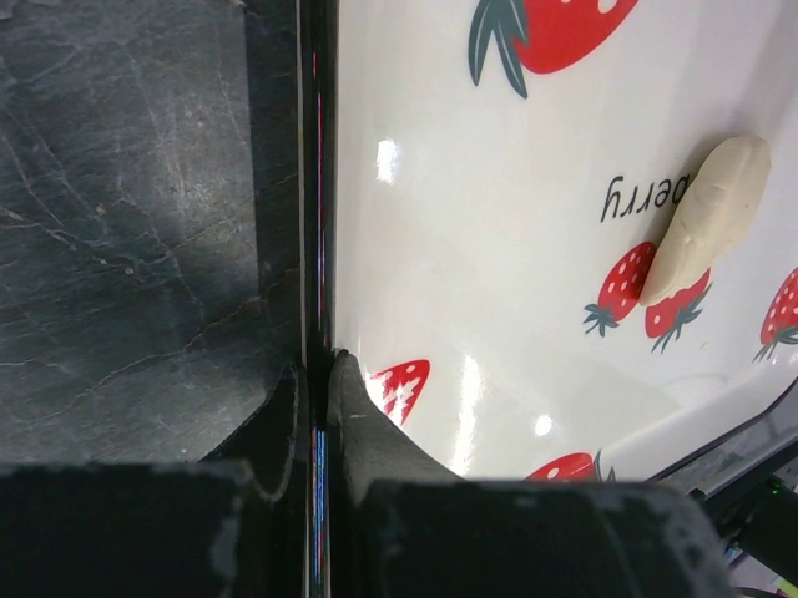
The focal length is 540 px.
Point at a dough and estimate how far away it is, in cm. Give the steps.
Position in the image: (713, 217)
Edges: (676, 290), (754, 136)
Size in the image = √((754 - 676)² + (290 - 136)²) = 173 px
True size ≈ 6.4 cm
Depth = focal length × true size / size in the image = 540 × 6.4 / 173 = 20.0 cm
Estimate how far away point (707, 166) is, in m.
0.203
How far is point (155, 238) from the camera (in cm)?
11.9
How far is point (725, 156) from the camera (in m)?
0.202
